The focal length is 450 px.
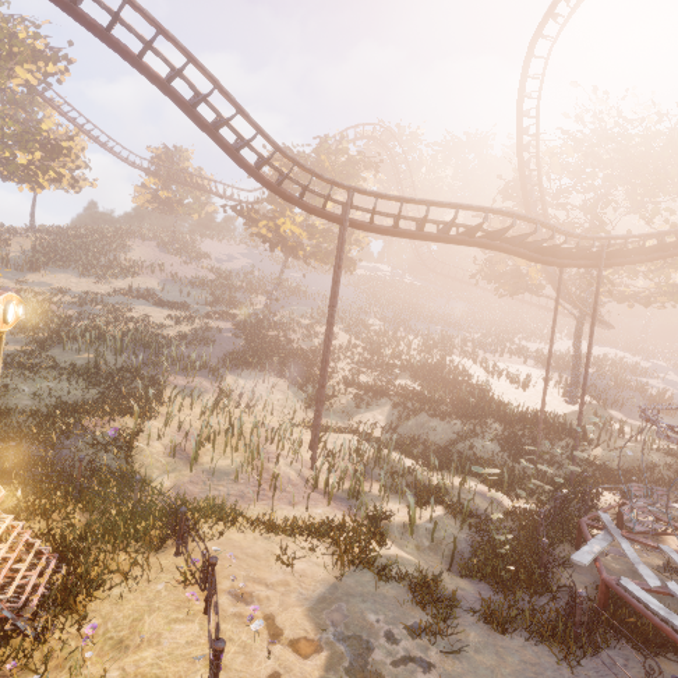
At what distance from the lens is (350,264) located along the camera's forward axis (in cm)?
3562

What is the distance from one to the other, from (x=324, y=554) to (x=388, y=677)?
11.2ft

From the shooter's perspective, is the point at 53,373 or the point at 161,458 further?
the point at 53,373

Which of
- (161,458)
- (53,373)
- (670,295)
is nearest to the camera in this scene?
(161,458)

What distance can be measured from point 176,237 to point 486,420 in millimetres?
49749

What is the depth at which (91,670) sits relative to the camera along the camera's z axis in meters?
6.99

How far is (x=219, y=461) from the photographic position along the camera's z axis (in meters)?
14.7

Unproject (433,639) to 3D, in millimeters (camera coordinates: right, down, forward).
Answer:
(1699, 5408, 8482)

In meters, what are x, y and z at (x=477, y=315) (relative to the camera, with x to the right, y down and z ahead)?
(18.32, -3.26, 59.14)

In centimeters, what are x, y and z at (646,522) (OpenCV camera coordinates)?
(763, 451, 1147)

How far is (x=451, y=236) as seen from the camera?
15547mm

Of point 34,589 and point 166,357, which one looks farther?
point 166,357

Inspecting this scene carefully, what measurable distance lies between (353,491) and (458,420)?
9854 millimetres

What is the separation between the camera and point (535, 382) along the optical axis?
33098 millimetres

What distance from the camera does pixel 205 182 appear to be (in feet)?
179

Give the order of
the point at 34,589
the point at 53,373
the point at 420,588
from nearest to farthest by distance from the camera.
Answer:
the point at 34,589, the point at 420,588, the point at 53,373

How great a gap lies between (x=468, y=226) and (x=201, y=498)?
42.3 feet

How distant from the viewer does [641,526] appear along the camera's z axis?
36.6 feet

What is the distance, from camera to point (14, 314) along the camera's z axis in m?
7.62

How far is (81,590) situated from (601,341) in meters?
64.2

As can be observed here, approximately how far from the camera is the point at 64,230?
4899 centimetres

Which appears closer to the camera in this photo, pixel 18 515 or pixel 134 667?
pixel 134 667

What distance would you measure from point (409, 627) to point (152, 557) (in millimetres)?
5397
